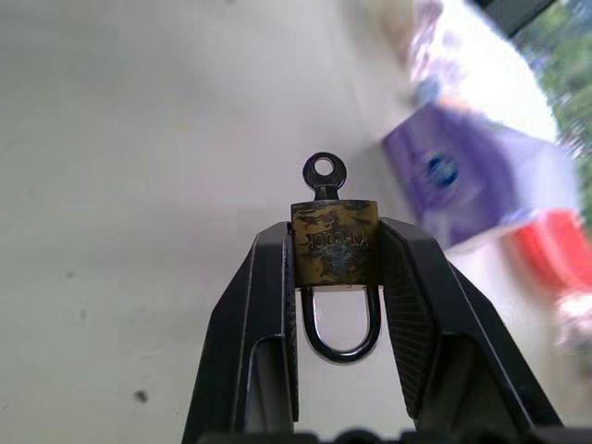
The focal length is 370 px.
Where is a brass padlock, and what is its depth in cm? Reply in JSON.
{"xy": [336, 231], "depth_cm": 9.4}
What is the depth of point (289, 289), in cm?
7.2
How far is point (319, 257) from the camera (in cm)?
9.3
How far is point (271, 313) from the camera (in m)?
0.065
